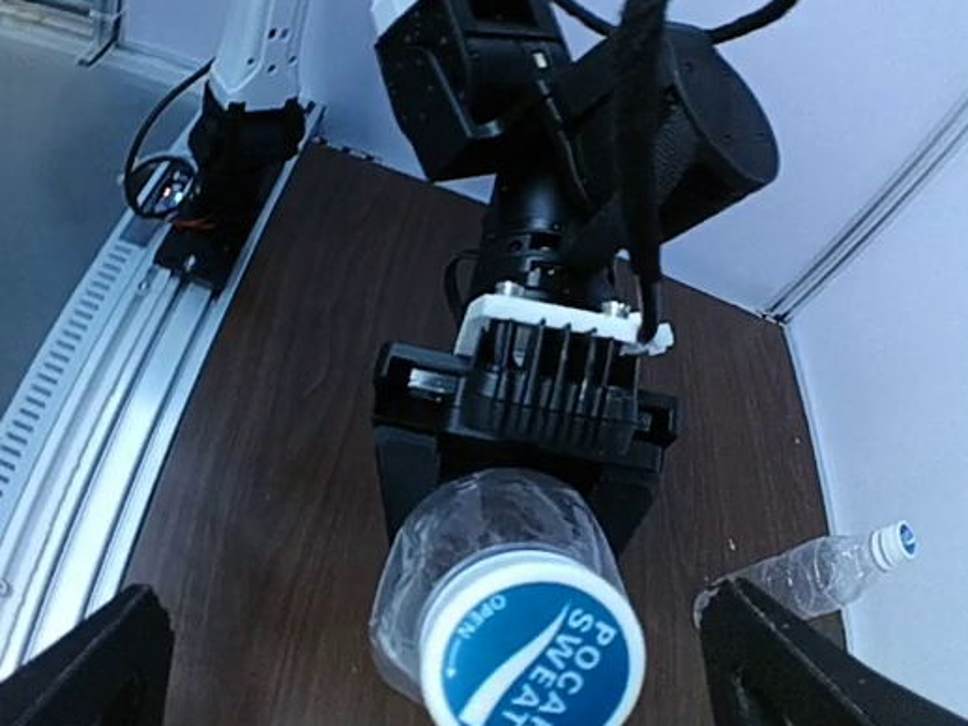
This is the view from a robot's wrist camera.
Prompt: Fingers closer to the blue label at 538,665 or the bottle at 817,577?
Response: the blue label

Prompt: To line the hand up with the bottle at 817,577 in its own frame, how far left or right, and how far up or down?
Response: right 28.6 cm; down 25.8 cm

